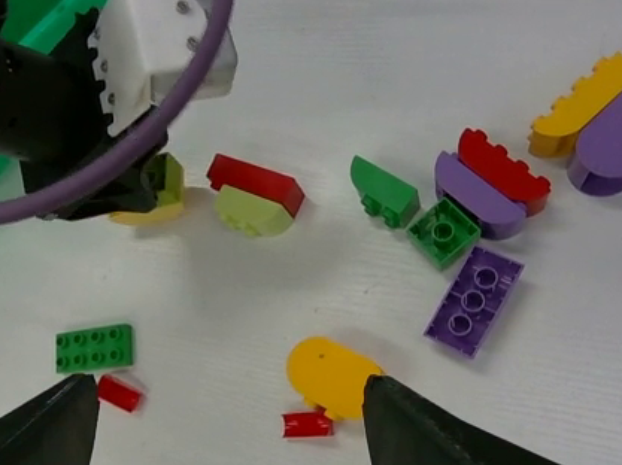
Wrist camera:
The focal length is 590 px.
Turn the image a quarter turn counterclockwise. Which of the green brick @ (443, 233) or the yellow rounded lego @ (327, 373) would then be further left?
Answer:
the green brick
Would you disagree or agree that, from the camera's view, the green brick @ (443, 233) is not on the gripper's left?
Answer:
agree
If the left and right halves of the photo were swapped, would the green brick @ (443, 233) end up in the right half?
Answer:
no
